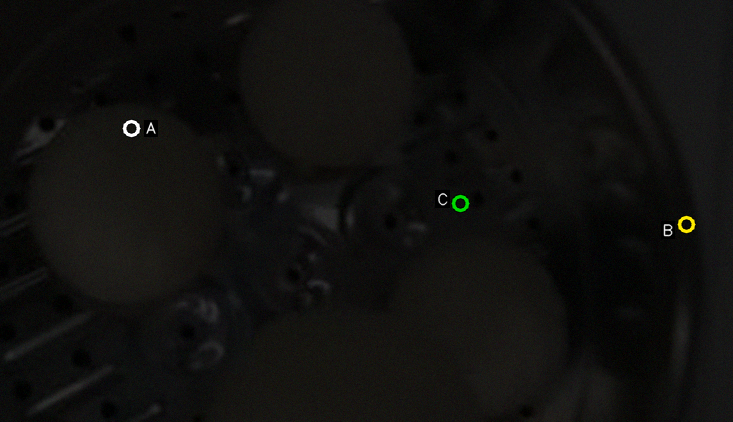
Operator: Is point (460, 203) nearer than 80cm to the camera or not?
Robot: yes
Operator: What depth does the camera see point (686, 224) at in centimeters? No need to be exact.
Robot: about 34cm
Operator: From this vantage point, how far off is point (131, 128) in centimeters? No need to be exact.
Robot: about 31cm
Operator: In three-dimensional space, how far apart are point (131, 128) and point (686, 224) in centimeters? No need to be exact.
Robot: about 21cm
